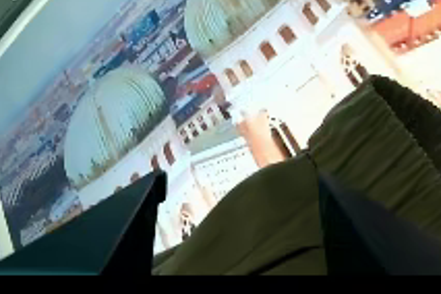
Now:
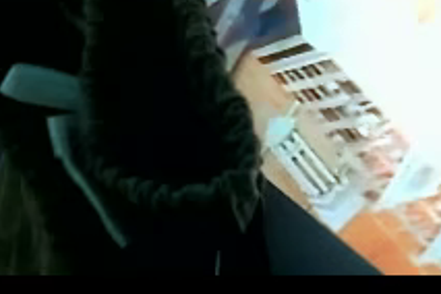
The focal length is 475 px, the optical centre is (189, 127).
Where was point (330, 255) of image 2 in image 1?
on the gripper
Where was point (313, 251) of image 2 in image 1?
on the gripper
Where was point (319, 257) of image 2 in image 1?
on the gripper
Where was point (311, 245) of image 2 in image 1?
on the gripper
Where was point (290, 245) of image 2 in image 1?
on the gripper
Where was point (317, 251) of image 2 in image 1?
on the gripper
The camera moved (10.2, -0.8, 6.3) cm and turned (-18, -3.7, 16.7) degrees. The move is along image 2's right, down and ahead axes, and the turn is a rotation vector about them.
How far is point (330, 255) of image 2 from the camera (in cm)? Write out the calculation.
Same point in image 1: it moves with the camera, so can't triangulate
Depth by eye ≈ 10.4 cm
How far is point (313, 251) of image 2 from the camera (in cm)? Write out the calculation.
Same point in image 1: it moves with the camera, so can't triangulate
Depth by eye ≈ 10.6 cm
